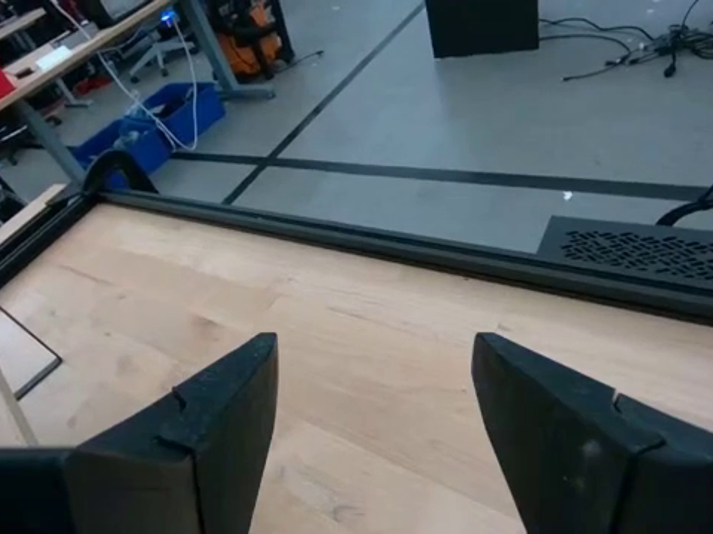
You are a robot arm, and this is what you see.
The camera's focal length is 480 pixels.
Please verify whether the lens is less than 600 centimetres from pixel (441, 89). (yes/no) Yes.
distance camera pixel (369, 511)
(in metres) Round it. 0.29 metres.
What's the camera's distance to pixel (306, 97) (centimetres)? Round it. 291 centimetres.
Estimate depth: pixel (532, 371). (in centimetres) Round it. 8 centimetres.
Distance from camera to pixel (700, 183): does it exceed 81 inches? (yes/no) No.
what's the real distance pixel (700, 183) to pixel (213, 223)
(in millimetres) 1541 millimetres.
